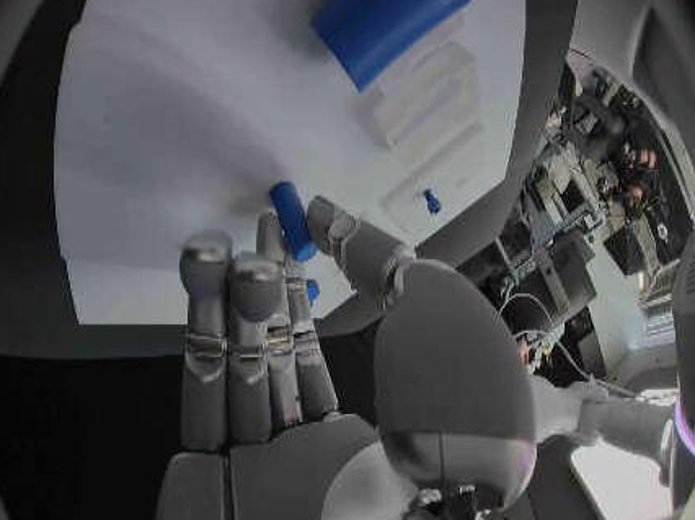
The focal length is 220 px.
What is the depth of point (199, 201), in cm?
11.1
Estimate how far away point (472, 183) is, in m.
0.233
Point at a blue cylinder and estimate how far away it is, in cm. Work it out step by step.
Pixel: (286, 201)
Edge pixels: (279, 183), (308, 259)
Size in the image = √((308 − 279)² + (259 − 183)²) = 81 px
True size ≈ 4.1 cm
Distance = focal length × true size / size in the image = 220 × 4.1 / 81 = 11.1 cm
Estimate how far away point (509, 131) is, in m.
0.169
